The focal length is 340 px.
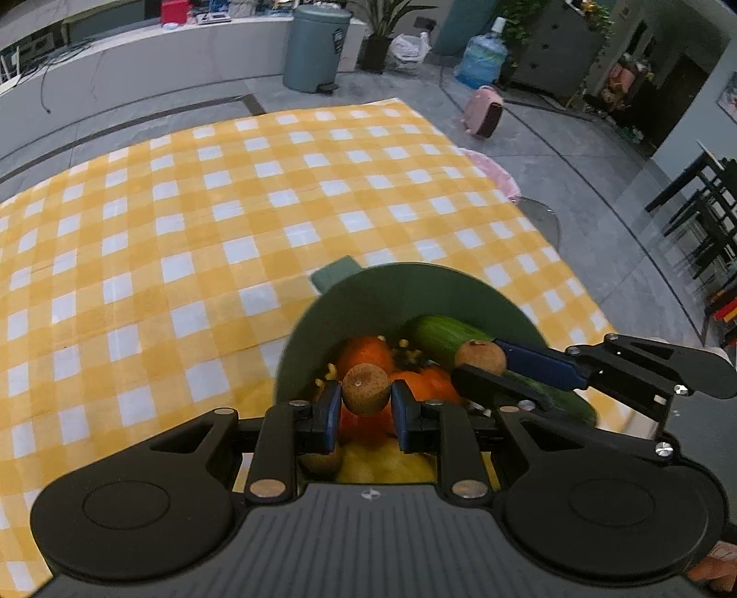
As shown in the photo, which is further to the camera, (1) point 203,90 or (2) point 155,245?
(1) point 203,90

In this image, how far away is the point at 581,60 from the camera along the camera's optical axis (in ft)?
6.75

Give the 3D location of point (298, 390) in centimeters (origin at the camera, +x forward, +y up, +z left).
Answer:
(19.7, -5.0, 4.3)

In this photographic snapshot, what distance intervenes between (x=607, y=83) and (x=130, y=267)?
17.016 ft

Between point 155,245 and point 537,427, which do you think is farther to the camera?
point 155,245

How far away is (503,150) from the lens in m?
1.46

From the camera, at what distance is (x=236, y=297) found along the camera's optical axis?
0.900 ft

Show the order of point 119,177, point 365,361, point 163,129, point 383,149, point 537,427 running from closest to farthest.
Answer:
1. point 537,427
2. point 365,361
3. point 119,177
4. point 383,149
5. point 163,129

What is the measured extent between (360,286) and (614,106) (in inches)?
204.91

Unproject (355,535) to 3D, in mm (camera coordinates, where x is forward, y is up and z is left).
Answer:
(49, -39, 3)

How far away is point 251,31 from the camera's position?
1070 mm

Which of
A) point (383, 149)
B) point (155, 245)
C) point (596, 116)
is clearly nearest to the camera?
point (155, 245)

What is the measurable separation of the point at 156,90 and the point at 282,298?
4.900 ft

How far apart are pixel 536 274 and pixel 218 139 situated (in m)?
0.44

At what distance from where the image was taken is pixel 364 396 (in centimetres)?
14.1

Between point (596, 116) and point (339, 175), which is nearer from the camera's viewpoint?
point (339, 175)

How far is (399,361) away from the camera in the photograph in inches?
10.16

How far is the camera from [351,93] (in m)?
1.39

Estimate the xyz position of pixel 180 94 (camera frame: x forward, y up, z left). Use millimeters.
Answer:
(1127, 933, 833)

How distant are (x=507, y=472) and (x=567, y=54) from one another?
3270mm

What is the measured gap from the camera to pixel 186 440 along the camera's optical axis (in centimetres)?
8.1

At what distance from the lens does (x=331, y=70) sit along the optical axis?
1.26 meters

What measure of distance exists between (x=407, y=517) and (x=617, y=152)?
3.70m
